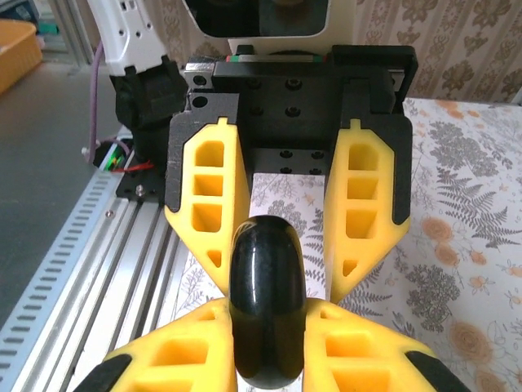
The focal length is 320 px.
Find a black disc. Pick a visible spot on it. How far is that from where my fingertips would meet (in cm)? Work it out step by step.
Where the fingertips would meet: pixel (267, 317), depth ≈ 9.3 cm
Black disc: pixel (265, 302), depth ≈ 7.6 cm
Forward = object depth − fingertip depth = 7.6 − 9.3 = -1.7 cm
Right of the fingertips ≈ -0.1 cm
Down from the fingertips ≈ -1.0 cm
Straight-line distance = √(forward² + right² + down²) = √((-1.7)² + (-0.1)² + (-1.0)²) = 2.0 cm
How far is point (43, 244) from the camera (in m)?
0.384
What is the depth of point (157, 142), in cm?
44.9
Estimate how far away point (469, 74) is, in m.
0.714
